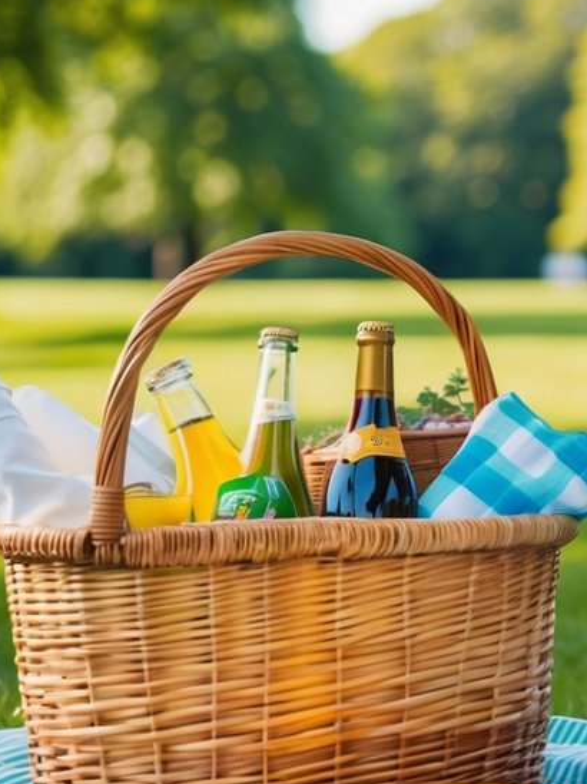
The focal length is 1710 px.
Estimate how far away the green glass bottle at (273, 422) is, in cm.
304.3
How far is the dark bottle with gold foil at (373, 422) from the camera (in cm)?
308.8
